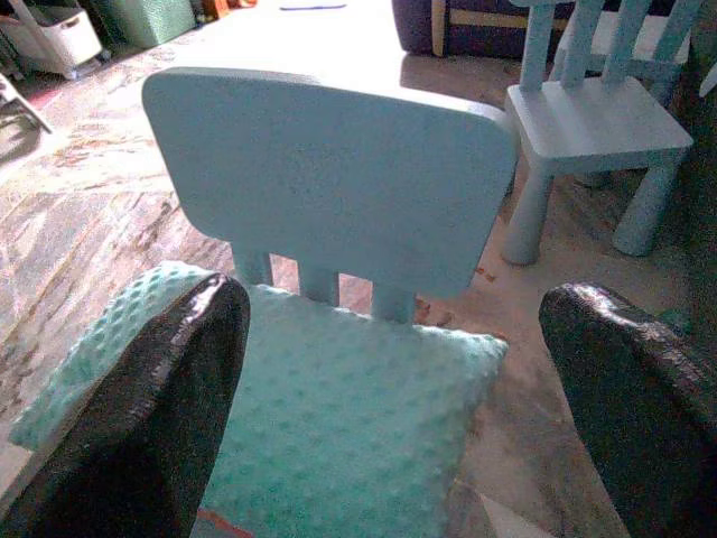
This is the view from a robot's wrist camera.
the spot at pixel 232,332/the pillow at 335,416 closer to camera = The spot at pixel 232,332
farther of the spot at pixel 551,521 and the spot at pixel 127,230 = The spot at pixel 127,230
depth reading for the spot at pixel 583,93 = 1036 millimeters
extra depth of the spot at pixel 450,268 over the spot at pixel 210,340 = 348 millimeters
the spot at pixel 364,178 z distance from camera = 405 millimeters
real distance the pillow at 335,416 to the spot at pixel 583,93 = 987 millimeters
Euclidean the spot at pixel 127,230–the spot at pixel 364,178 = 1168 millimeters
